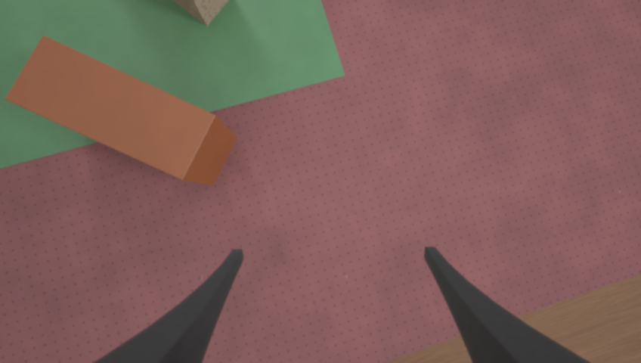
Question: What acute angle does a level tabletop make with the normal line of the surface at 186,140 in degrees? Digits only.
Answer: 90

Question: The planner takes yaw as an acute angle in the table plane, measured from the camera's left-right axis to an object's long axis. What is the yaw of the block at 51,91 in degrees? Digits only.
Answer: 25

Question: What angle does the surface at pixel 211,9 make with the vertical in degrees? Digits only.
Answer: 0

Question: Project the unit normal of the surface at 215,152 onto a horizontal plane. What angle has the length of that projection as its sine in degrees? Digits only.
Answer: 90

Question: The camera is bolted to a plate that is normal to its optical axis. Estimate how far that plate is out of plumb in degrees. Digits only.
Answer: 84

